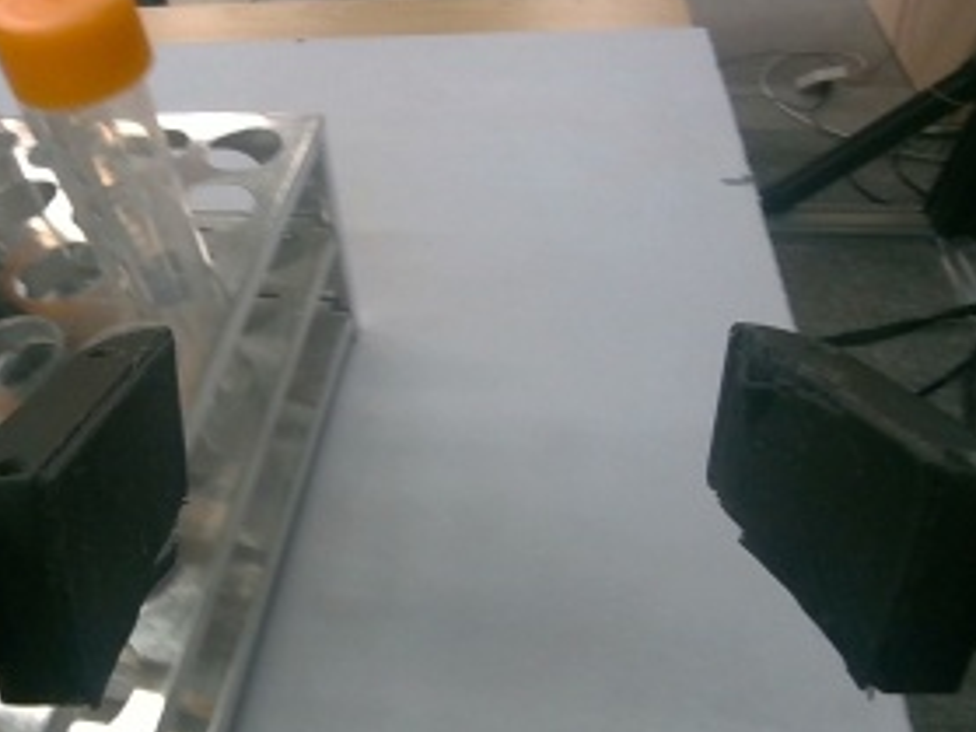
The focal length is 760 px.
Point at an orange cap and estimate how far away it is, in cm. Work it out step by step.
Position in the image: (68, 40)
Endpoints: (3, 62), (134, 14)
Span in the image = √((134 − 3)² + (62 − 14)²) = 140 px
True span ≈ 2.0 cm
Distance from the camera = focal length × true span ÷ span in the image = 760 × 2.0 ÷ 140 = 10.9 cm
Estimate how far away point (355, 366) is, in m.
0.235
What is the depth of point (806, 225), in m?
1.382
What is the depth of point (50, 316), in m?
0.147
